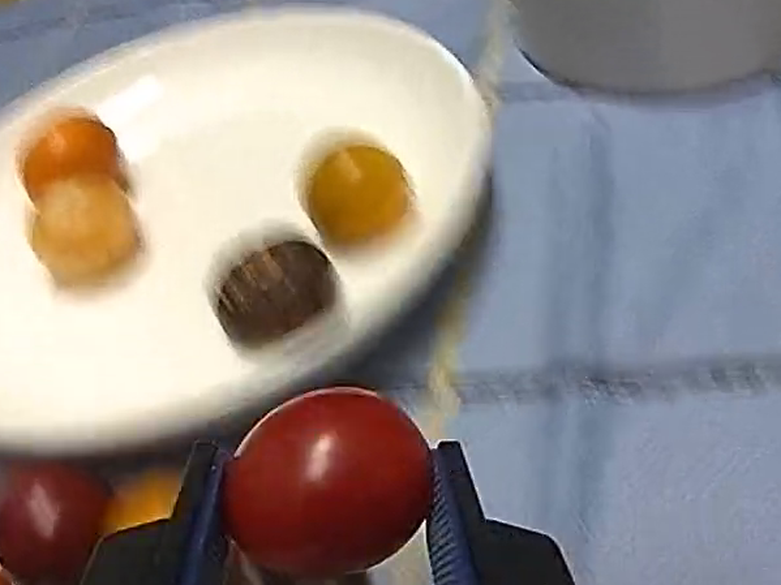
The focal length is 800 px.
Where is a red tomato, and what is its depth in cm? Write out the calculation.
Location: (327, 484)
Endpoints: (226, 482), (429, 482)
Apparent span = 429 − 226 = 203 px
True span ≈ 3.0 cm
Distance from the camera = focal length × true span ÷ apparent span = 800 × 3.0 ÷ 203 = 11.8 cm
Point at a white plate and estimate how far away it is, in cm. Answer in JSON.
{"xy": [219, 114], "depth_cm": 38.0}
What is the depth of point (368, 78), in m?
0.35
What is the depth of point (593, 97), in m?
0.33
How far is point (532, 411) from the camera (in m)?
0.23
